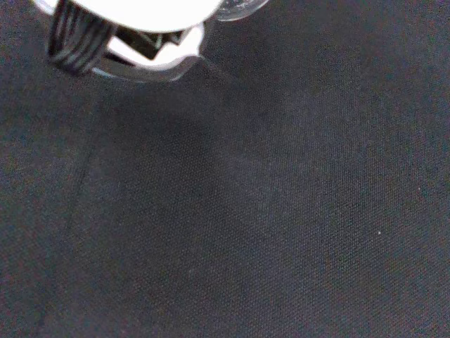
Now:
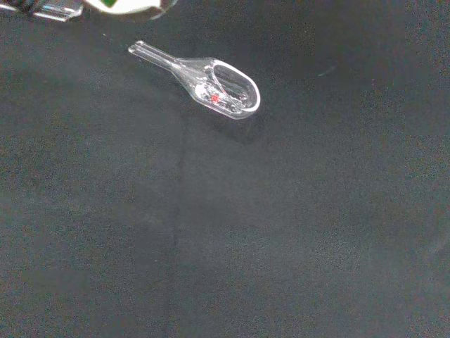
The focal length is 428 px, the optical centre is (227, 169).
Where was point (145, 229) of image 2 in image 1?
out of view
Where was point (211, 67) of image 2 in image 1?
out of view
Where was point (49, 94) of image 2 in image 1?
out of view
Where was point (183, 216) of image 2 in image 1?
[61, 325]
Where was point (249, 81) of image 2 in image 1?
out of view
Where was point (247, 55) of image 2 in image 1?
out of view
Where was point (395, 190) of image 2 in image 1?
out of view
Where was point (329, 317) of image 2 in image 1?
out of view
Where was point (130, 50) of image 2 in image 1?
out of view
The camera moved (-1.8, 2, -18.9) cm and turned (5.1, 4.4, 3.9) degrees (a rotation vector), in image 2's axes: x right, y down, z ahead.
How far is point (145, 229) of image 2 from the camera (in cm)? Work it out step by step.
Match in image 1: out of view, so can't triangulate
Depth ≈ 27.8 cm
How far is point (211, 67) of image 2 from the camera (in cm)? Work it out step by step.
Match in image 1: out of view, so can't triangulate
Depth ≈ 35.3 cm
